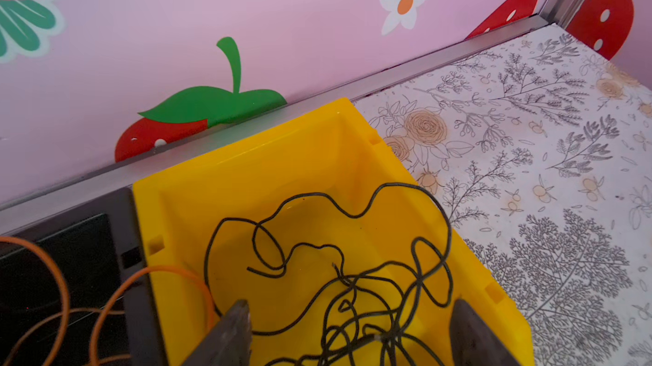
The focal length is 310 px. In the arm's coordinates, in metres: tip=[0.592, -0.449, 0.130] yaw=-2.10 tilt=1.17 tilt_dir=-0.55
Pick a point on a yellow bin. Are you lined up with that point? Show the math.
Yellow bin: at (326, 153)
Where the gripper would land if it went straight down: (338, 361)
Gap right in the picture: about -0.012 m
Gap up in the picture: about 0.100 m
Picture right, in the arm's axes = (cos(yaw), sin(yaw)) = (cos(-2.10), sin(-2.10)) = (-0.505, -0.863)
Picture up, in the arm's axes = (-sin(yaw), cos(yaw)) = (0.863, -0.505)
Move = gap right * picture right + gap up * picture up = -0.012 * (-0.505, -0.863) + 0.100 * (0.863, -0.505) = (0.092, -0.040) m
Goal = tip + move = (0.592, -0.449) + (0.092, -0.040) = (0.684, -0.489) m
Distance to move = sqrt(0.092^2 + (-0.040)^2) = 0.100 m
Lined up (within 0.02 m)? 0.100 >= 0.02, so no
